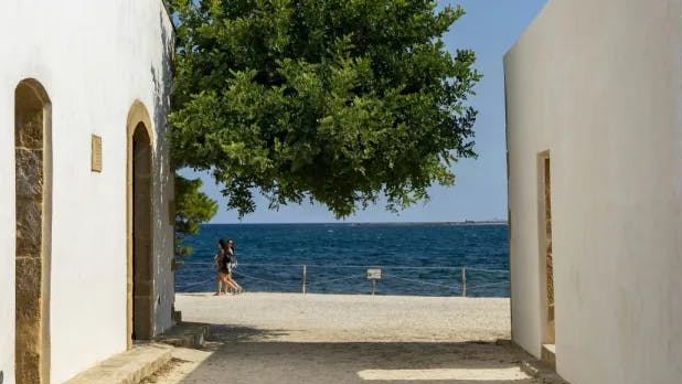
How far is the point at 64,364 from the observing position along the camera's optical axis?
9.97 metres

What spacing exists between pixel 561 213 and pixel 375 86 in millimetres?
4146

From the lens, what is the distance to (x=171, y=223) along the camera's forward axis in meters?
15.4

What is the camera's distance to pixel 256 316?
63.2 feet

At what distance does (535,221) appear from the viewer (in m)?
12.6

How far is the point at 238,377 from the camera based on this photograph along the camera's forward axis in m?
11.3

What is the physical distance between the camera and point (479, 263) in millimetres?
76339

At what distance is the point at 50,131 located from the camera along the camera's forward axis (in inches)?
375

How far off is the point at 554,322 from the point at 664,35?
209 inches

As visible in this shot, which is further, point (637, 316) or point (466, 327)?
point (466, 327)

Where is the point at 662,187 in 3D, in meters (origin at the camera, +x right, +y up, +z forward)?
(2.01, 0.03, 7.15)

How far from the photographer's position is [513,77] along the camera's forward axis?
46.4 feet

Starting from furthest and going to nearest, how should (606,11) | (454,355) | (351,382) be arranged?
(454,355) > (351,382) > (606,11)

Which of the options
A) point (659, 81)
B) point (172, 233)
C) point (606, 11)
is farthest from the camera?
point (172, 233)

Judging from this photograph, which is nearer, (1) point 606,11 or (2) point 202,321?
(1) point 606,11

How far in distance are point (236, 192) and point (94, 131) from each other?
4612 mm

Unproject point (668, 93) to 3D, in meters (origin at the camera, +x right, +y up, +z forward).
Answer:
(2.00, 0.60, 6.99)

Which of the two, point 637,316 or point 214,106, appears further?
point 214,106

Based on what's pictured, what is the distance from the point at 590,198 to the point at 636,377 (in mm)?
1949

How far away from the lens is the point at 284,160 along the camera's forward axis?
46.1 ft

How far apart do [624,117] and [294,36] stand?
23.1ft

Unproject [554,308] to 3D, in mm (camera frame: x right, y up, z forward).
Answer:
(2183, -1190, 11695)

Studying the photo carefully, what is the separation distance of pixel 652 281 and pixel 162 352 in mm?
6326
